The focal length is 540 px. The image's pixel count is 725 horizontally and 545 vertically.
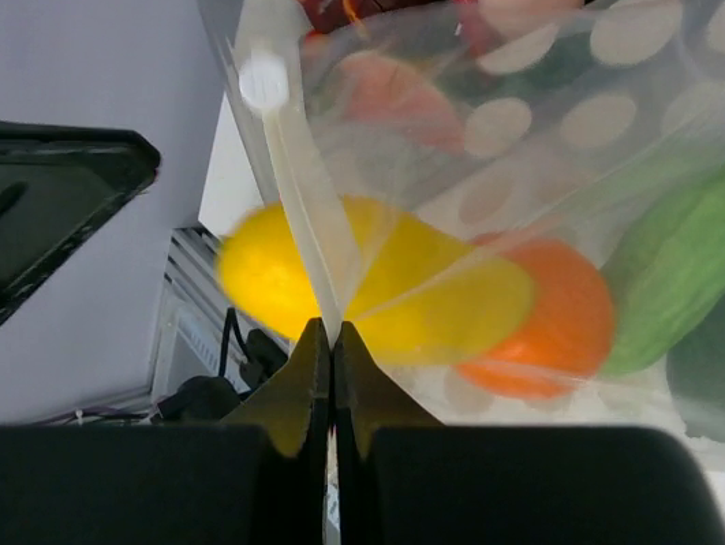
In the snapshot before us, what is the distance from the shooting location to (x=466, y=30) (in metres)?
0.320

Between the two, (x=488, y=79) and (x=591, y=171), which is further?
(x=488, y=79)

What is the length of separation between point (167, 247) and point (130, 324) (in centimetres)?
12.8

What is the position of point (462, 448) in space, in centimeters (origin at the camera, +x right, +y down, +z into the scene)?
(0.6, 1.1, 3.4)

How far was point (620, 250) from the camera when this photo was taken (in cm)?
26.3

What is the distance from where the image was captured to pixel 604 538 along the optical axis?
31mm

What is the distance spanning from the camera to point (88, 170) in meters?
0.141

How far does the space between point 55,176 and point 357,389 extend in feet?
0.346

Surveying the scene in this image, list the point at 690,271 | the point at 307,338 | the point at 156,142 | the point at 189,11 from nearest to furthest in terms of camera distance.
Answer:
the point at 307,338 < the point at 690,271 < the point at 189,11 < the point at 156,142

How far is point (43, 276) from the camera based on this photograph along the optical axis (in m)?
0.161

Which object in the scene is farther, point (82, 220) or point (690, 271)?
point (690, 271)

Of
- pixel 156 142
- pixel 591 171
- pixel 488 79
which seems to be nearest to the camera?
pixel 591 171

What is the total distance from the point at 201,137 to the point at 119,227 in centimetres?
15.6

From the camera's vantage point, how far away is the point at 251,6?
1.747 feet

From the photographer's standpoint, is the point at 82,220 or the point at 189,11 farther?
the point at 189,11

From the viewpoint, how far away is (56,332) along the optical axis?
680mm

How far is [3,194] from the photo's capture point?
0.459 feet

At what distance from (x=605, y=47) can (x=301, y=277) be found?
9.09 inches

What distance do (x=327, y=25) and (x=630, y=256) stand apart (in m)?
0.314

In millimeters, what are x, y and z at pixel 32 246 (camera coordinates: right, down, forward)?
(-99, -8, 154)

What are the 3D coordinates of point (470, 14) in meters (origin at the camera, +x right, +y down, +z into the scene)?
(0.064, -0.155, 0.319)

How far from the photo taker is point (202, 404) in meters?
0.465

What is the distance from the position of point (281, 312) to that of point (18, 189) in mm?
87
